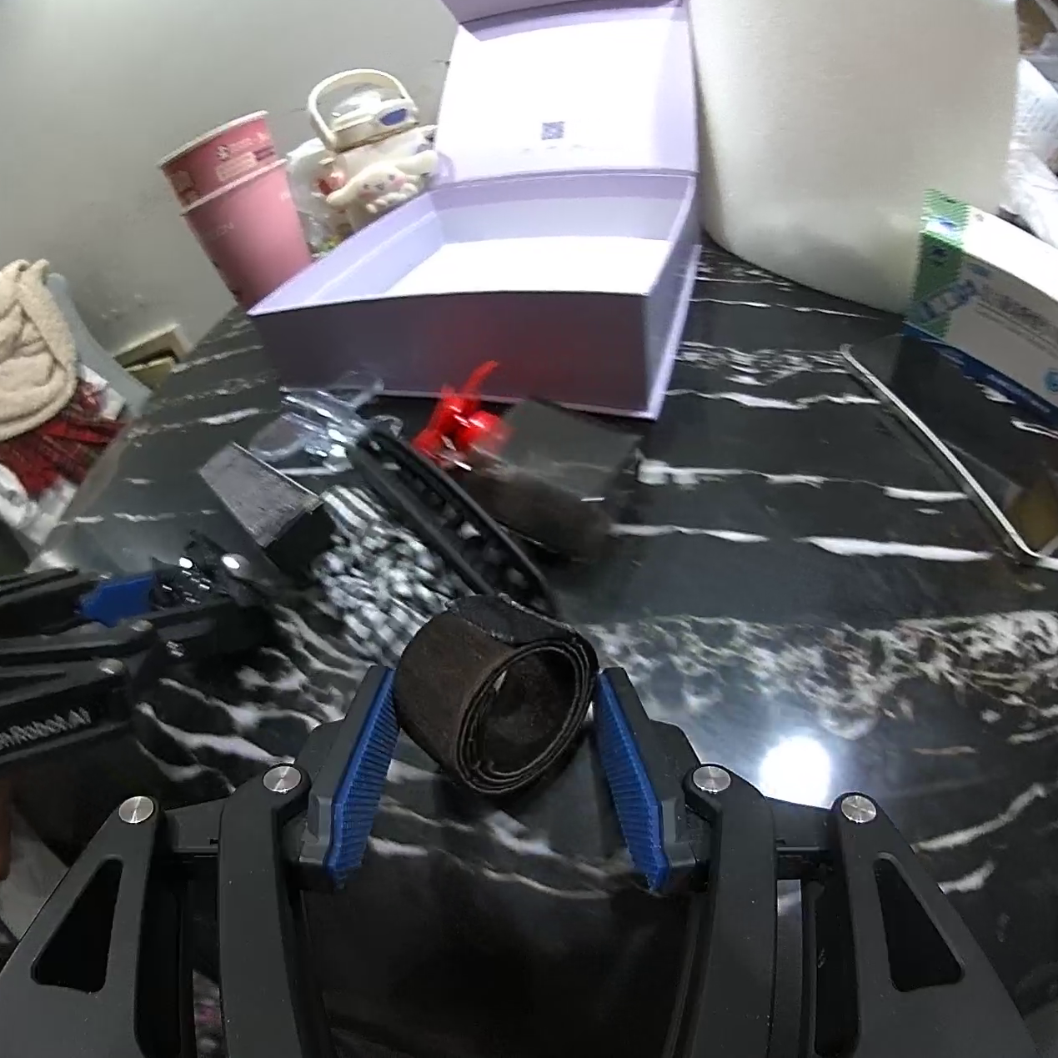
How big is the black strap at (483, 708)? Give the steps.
Physical span: about 4.0 cm
Opposite edges: (452, 776), (528, 610)
Span in the image = sqrt((528 - 452)^2 + (776 - 610)^2) = 183 px
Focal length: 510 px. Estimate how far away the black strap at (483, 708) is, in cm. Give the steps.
Depth = focal length * physical span / span in the image = 510 * 4.0 / 183 = 11.1 cm
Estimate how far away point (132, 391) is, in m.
0.80
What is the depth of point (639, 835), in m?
0.07
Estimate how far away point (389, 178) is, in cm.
34.1
